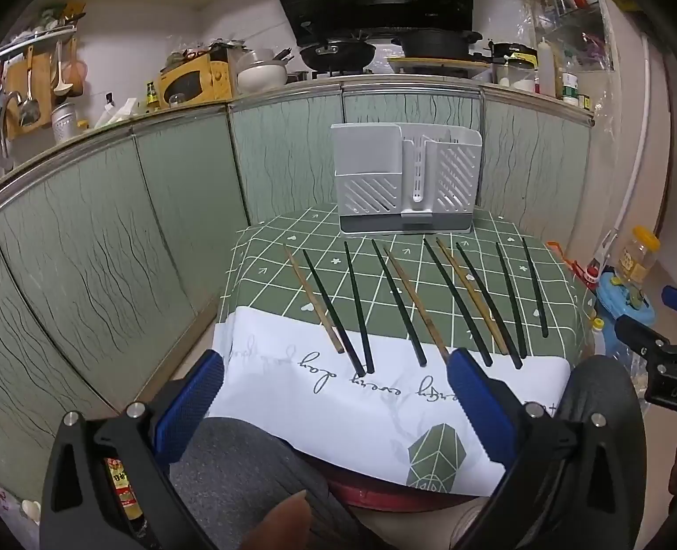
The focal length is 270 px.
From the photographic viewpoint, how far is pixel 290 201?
101.7 cm

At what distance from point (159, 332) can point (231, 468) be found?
27.53 inches

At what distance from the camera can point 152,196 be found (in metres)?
0.615

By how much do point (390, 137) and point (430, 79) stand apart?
51.3cm

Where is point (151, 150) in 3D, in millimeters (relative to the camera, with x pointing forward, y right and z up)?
(570, -525, 354)

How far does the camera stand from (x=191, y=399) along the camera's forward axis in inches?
2.98

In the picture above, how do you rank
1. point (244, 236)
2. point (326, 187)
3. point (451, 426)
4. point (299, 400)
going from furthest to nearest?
point (326, 187) > point (244, 236) > point (299, 400) > point (451, 426)

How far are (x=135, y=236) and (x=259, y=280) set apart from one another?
19.41 inches

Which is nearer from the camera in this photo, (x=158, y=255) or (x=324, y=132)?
(x=158, y=255)

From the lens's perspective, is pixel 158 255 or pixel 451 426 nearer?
pixel 451 426

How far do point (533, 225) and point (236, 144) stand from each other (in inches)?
45.53

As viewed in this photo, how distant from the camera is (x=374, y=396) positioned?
0.723ft

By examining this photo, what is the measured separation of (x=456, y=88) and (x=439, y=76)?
0.064m

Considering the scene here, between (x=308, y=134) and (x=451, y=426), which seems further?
(x=308, y=134)

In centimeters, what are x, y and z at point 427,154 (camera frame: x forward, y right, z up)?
(37.3, 13.7, 18.6)

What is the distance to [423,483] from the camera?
0.541 ft

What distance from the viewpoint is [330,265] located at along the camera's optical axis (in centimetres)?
39.1

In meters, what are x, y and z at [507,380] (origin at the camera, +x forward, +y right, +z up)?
(0.213, 0.165, -0.102)

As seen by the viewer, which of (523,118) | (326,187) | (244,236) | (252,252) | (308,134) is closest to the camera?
(252,252)

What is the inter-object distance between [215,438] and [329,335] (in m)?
0.157

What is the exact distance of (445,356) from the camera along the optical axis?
9.66 inches

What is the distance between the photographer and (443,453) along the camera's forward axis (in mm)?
174

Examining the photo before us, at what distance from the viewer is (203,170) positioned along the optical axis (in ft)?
2.639
